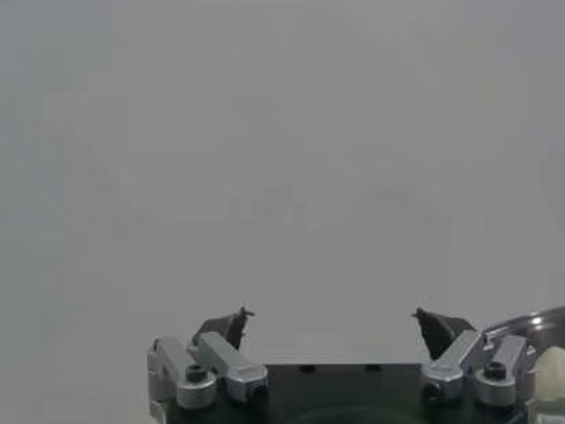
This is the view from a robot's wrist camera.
[request] Find the distance between the surface at (490, 160) and the camera. Measure in centimetres. Roughly is fine. Answer in a sentence.
[reply] I'd estimate 65 centimeters.
[request] Find the distance between the surface at (422, 263) and the camera. Measure in centimetres. Roughly is fine. Answer in a sentence.
[reply] I'd estimate 64 centimeters.
[request] Find the distance between the surface at (274, 8) and the camera. Measure in centimetres. Roughly is fine. Answer in a sentence.
[reply] I'd estimate 66 centimeters.
[request] Find the distance between the surface at (329, 313) and the camera. Measure in centimetres. Roughly is fine. Answer in a sentence.
[reply] I'd estimate 64 centimeters.
